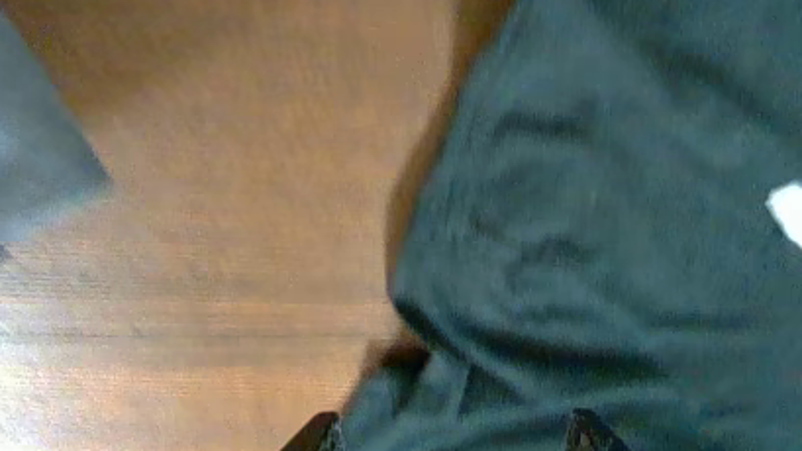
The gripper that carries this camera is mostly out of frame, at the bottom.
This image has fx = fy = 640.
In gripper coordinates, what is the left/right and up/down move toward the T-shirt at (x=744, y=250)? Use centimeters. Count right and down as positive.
[13.4, 7.3]

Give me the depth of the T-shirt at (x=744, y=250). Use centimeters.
30.0

